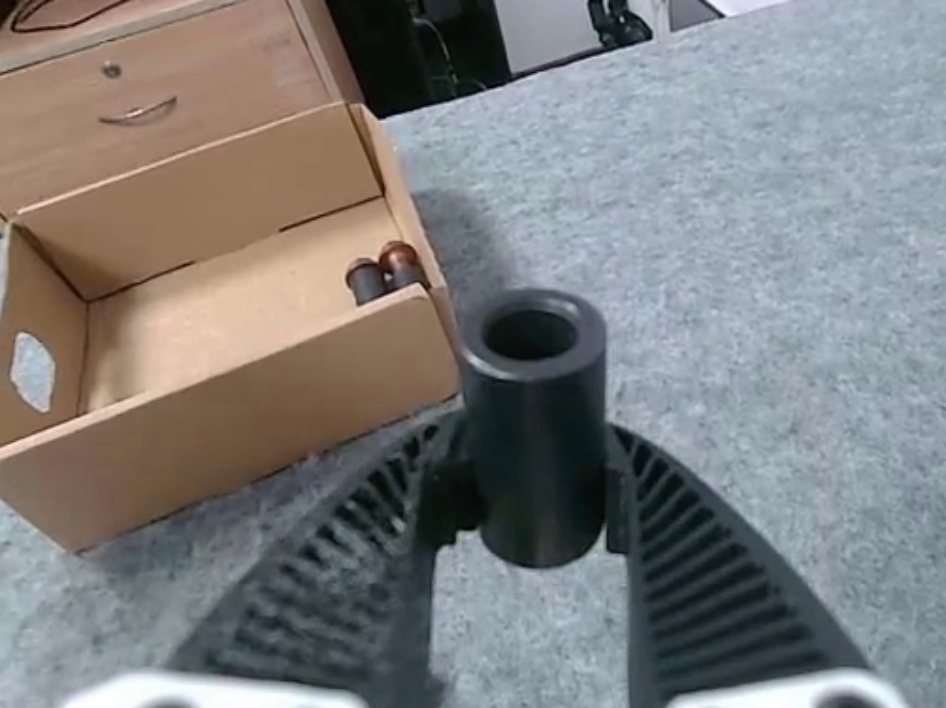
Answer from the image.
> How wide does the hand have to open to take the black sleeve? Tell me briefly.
The black sleeve measures 1.9 cm across.
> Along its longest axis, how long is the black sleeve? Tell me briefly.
Tip to tip, the black sleeve measures about 4.3 cm.
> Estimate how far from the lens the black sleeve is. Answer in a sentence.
By my estimate, the black sleeve is 10.9 cm from the camera.
